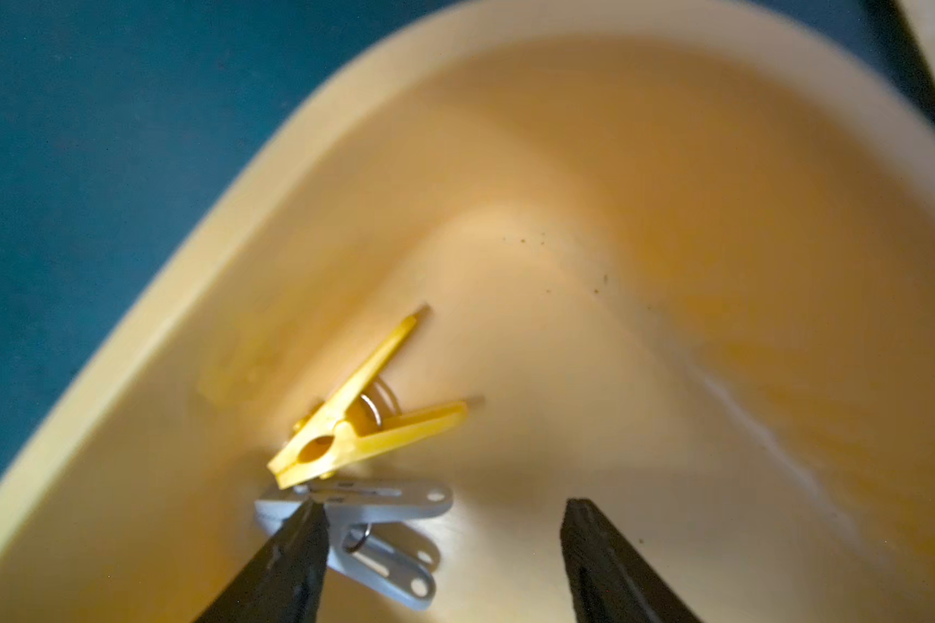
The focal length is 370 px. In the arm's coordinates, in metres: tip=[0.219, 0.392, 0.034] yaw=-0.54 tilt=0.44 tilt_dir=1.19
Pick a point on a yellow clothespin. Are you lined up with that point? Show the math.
Yellow clothespin: at (356, 429)
Spot straight below the gripper: (447, 500)
Offset right in the image ~ -0.026 m
Offset up in the image ~ 0.022 m
Image right, in the arm's axes = (cos(yaw), sin(yaw)) = (cos(-0.54), sin(-0.54)) = (0.858, -0.514)
Image up, in the arm's axes = (-sin(yaw), cos(yaw)) = (0.514, 0.858)
Move = offset right * image right + offset up * image up = -0.026 * (0.858, -0.514) + 0.022 * (0.514, 0.858) = (-0.011, 0.032) m
Target = tip + move = (0.219, 0.392) + (-0.011, 0.032) = (0.208, 0.424) m
Distance to move = sqrt((-0.011)**2 + 0.032**2) = 0.034 m
Lined up (within 0.02 m)? 0.034 >= 0.02, so no
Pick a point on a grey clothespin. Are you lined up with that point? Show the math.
Grey clothespin: at (390, 496)
Spot straight below the gripper: (447, 500)
Offset right in the image ~ -0.017 m
Offset up in the image ~ 0.001 m
Image right, in the arm's axes = (cos(yaw), sin(yaw)) = (cos(-0.54), sin(-0.54)) = (0.858, -0.514)
Image up, in the arm's axes = (-sin(yaw), cos(yaw)) = (0.514, 0.858)
Move = offset right * image right + offset up * image up = -0.017 * (0.858, -0.514) + 0.001 * (0.514, 0.858) = (-0.014, 0.010) m
Target = tip + move = (0.219, 0.392) + (-0.014, 0.010) = (0.205, 0.402) m
Distance to move = sqrt((-0.014)**2 + 0.010**2) = 0.017 m
Lined up (within 0.02 m)? 0.017 < 0.02, so yes
